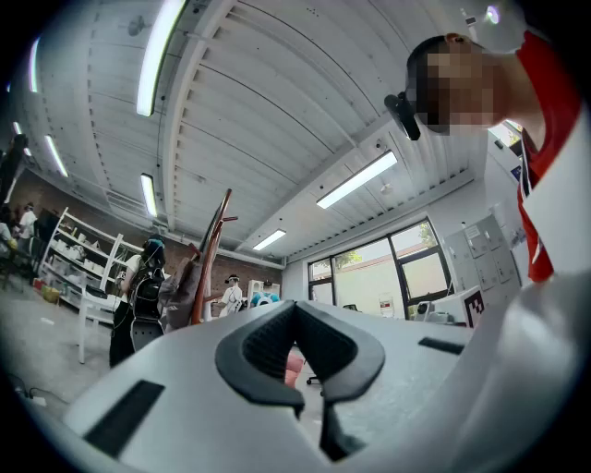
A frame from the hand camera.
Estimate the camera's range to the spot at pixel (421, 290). 213 centimetres.
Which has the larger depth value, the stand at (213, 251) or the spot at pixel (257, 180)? The spot at pixel (257, 180).
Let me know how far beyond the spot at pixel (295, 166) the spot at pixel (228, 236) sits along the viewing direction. 171 centimetres.
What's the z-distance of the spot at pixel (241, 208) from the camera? 263 centimetres.
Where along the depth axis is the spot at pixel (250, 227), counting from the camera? 326 centimetres.
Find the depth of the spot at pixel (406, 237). 264 centimetres.
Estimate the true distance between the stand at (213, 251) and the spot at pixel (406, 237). 352 centimetres.
